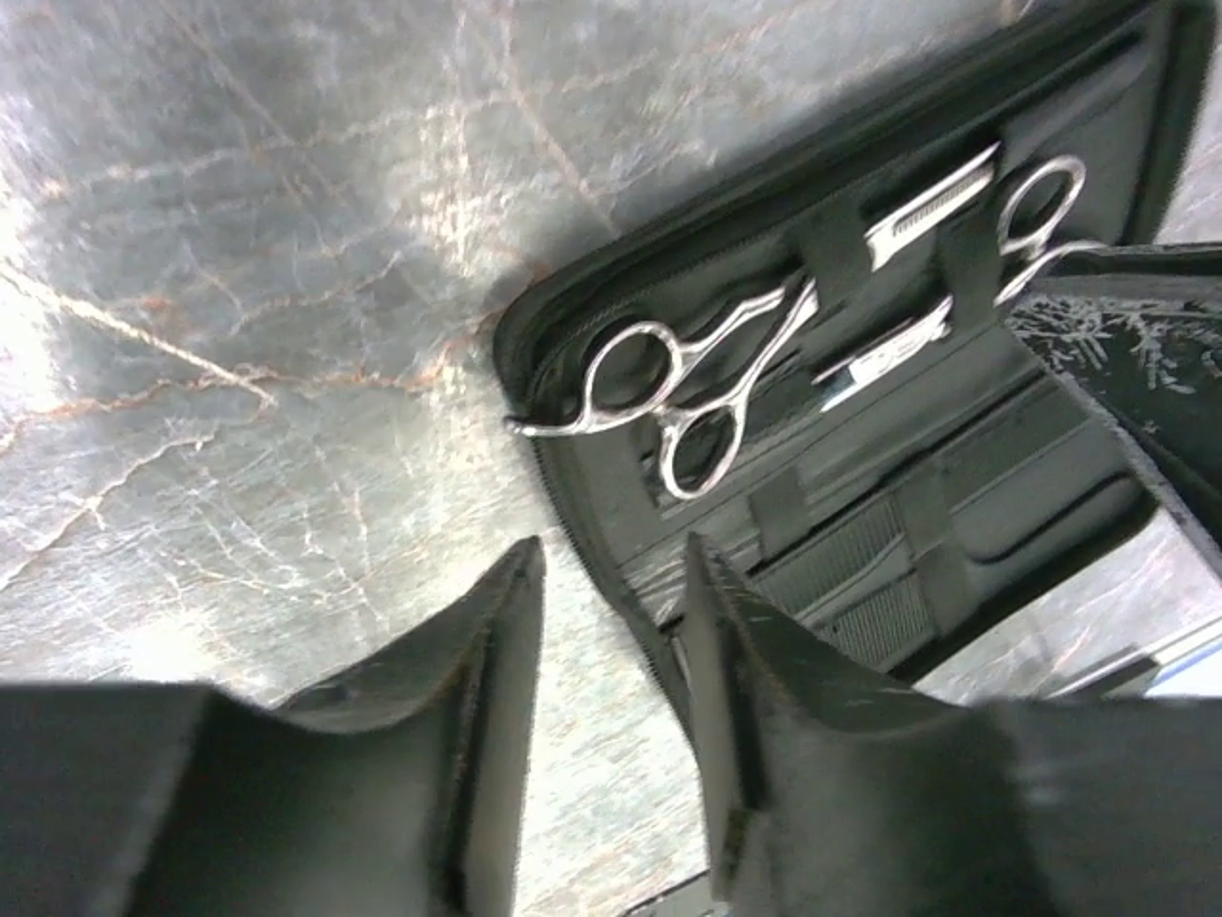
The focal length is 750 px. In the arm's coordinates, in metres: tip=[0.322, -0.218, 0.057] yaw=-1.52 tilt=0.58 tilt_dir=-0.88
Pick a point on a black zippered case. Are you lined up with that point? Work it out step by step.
Black zippered case: at (902, 516)
Going straight down, the gripper lands at: (531, 455)
Error right in the image ≈ 0.128 m
Error up in the image ≈ -0.057 m
Image right, in the arm's axes = (cos(yaw), sin(yaw)) = (cos(-1.52), sin(-1.52)) = (0.051, -0.999)
Image up, in the arm's axes = (-sin(yaw), cos(yaw)) = (0.999, 0.051)
Move = error right × image right + error up × image up = 0.128 × (0.051, -0.999) + (-0.057) × (0.999, 0.051) = (-0.050, -0.131) m
Target = tip + move = (0.322, -0.218) + (-0.050, -0.131) = (0.272, -0.349) m
Length of the move = √((-0.050)² + (-0.131)²) = 0.140 m
Lined up (within 0.02 m)? 0.140 ≥ 0.02, so no
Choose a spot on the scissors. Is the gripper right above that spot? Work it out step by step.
Scissors: at (957, 190)
Going straight down, the gripper lands at: (531, 455)
Error right in the image ≈ 0.121 m
Error up in the image ≈ 0.053 m
Image right, in the arm's axes = (cos(yaw), sin(yaw)) = (cos(-1.52), sin(-1.52)) = (0.051, -0.999)
Image up, in the arm's axes = (-sin(yaw), cos(yaw)) = (0.999, 0.051)
Move = error right × image right + error up × image up = 0.121 × (0.051, -0.999) + 0.053 × (0.999, 0.051) = (0.059, -0.118) m
Target = tip + move = (0.322, -0.218) + (0.059, -0.118) = (0.381, -0.336) m
Length of the move = √(0.059² + (-0.118)²) = 0.132 m
Lined up (within 0.02 m)? 0.132 ≥ 0.02, so no
